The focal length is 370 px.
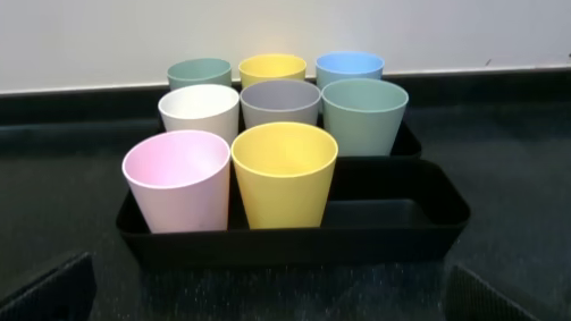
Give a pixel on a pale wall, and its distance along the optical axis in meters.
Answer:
(258, 7), 0.438 meters

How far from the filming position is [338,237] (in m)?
0.27

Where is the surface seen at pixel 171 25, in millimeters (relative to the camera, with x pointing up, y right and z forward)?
(167, -141, 444)

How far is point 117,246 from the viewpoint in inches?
11.85

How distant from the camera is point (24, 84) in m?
0.47

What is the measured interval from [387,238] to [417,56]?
0.30 metres

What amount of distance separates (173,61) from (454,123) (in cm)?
36.8

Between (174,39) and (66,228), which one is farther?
(174,39)

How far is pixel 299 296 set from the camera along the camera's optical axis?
0.26 metres

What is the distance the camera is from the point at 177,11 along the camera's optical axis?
437 mm

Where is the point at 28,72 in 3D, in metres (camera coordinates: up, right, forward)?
(0.118, -0.342, 0.458)

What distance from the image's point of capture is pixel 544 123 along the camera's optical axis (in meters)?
0.49

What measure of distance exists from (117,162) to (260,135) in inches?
8.67

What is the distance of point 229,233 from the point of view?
0.26 metres

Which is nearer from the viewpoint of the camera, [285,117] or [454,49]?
[285,117]

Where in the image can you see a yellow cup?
[284, 172]

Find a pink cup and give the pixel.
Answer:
(178,179)

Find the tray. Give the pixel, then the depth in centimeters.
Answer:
(395, 227), 26.8 centimeters

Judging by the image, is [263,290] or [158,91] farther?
[158,91]

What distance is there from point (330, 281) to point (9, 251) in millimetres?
274

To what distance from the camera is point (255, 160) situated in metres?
0.29
